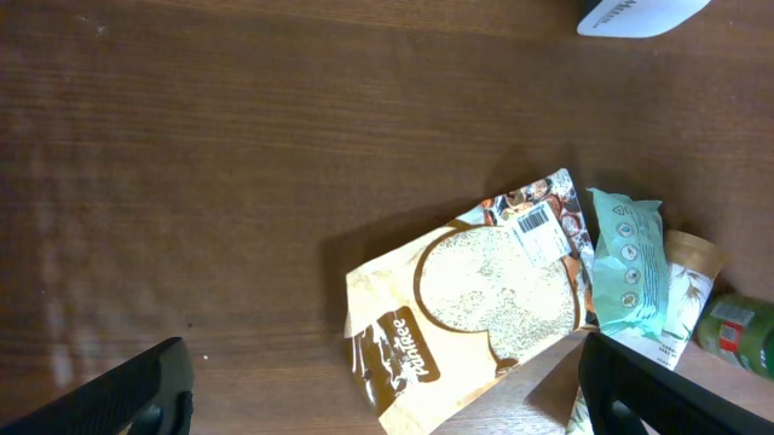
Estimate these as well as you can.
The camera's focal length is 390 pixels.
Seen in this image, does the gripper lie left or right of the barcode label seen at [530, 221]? left
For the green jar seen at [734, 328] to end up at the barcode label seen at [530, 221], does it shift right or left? left
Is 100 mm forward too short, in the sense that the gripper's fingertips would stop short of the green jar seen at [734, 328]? yes
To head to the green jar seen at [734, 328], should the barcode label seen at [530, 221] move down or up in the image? down
